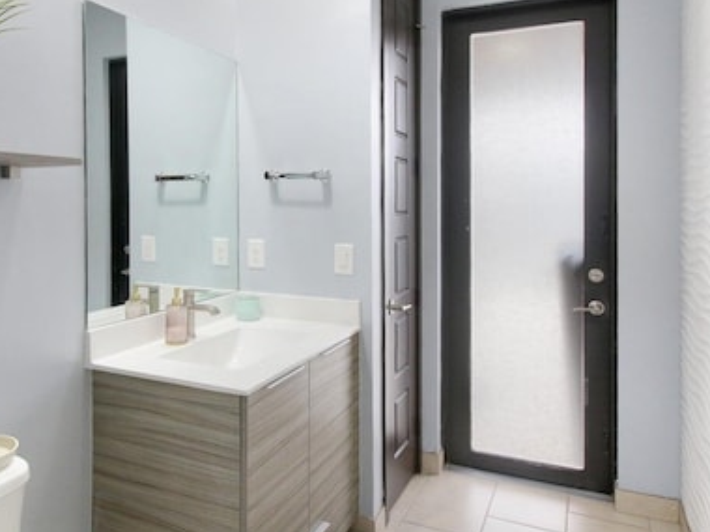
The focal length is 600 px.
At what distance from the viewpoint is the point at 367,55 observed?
2453 mm

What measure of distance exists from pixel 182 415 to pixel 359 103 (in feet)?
4.72

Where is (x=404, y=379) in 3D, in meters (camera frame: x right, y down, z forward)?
(0.23, 0.56, 2.99)

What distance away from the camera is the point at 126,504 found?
1781 mm

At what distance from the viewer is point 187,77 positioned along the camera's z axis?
2.34 m

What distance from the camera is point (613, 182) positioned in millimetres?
2968

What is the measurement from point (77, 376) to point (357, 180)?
1322 mm

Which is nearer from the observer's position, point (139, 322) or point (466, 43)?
point (139, 322)

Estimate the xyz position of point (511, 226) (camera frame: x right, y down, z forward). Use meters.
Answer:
(0.76, -0.20, 3.15)

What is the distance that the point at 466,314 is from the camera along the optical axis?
3.24 metres

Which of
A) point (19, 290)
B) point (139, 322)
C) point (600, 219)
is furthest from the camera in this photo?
point (600, 219)

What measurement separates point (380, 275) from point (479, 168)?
0.96m

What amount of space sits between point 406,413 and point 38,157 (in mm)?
2162

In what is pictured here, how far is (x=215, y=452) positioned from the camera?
1667 millimetres

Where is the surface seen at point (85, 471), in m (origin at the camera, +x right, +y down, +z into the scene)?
(-0.85, 0.65, 1.80)

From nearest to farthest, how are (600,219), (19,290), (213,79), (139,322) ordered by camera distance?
(19,290) → (139,322) → (213,79) → (600,219)

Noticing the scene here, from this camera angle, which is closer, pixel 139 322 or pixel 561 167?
pixel 139 322

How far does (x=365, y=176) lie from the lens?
8.15 ft

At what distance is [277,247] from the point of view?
2.65m

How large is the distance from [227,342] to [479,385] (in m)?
1.49

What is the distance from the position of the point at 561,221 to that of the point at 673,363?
788 millimetres

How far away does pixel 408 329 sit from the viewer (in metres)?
3.04

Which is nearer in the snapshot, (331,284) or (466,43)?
(331,284)
